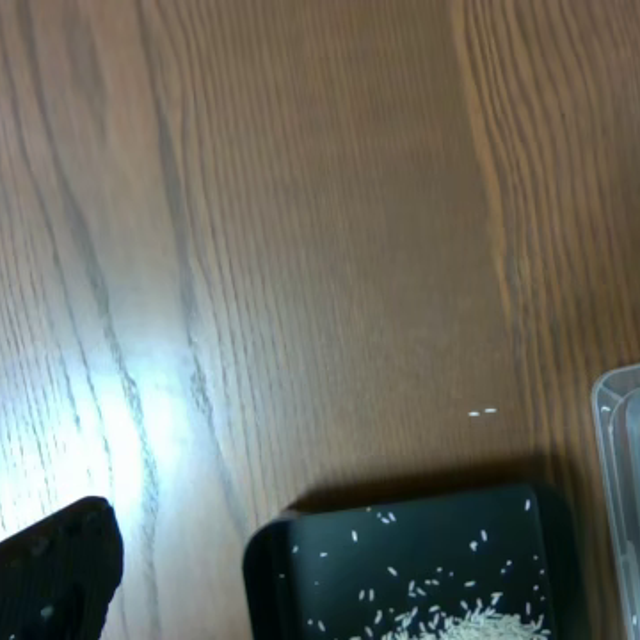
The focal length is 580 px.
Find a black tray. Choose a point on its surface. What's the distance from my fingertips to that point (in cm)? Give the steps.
Where the fingertips would meet: at (384, 525), depth ≈ 9.5 cm
Black tray: at (418, 534), depth ≈ 36.0 cm
Ahead = object depth − fingertip depth = 36.0 − 9.5 = 26.5 cm
Right of the fingertips ≈ 1.9 cm
Down from the fingertips ≈ 9.9 cm
Straight-line distance = √(ahead² + right² + down²) = √(26.5² + 1.9² + 9.9²) = 28.4 cm
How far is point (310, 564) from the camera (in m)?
0.356
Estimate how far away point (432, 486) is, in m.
0.363
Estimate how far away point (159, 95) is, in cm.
35.9
